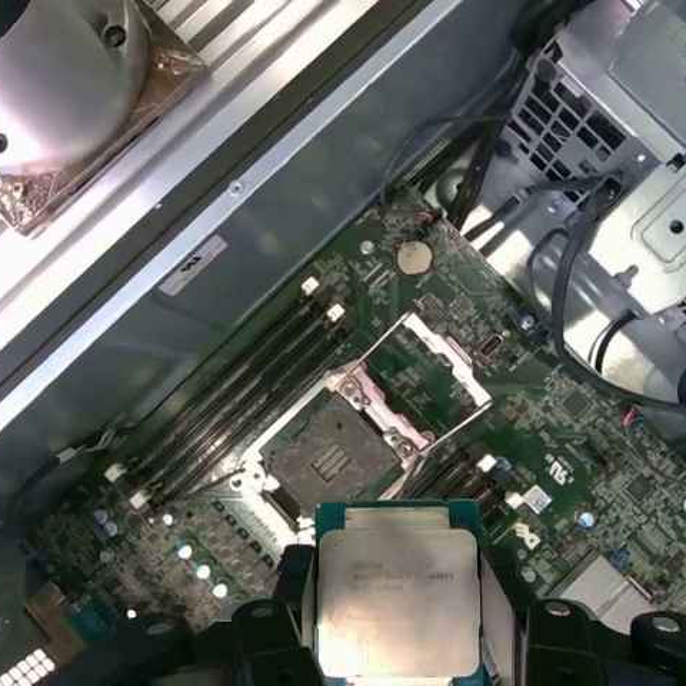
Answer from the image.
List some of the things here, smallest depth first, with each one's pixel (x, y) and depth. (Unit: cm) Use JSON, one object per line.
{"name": "black cable", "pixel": [16, 509], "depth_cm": 27.7}
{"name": "black cable", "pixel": [578, 185], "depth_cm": 30.9}
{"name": "black cable", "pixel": [626, 317], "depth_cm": 32.7}
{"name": "black cable", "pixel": [472, 182], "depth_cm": 33.8}
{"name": "black cable", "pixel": [512, 203], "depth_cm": 34.3}
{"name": "black cable", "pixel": [439, 163], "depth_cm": 34.5}

